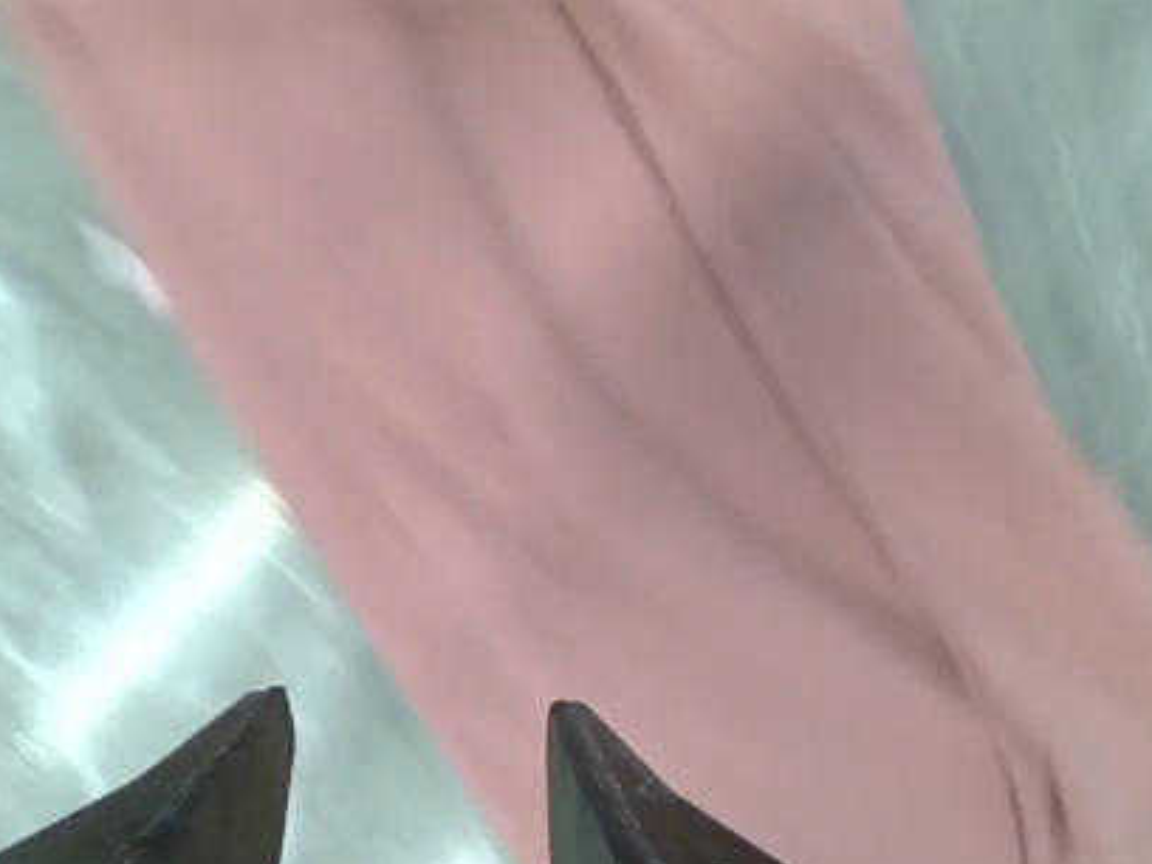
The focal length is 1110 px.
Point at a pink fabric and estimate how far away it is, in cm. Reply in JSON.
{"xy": [554, 224], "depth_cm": 30.8}
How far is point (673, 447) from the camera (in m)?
0.314
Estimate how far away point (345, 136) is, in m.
0.305
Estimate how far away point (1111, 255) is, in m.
0.312
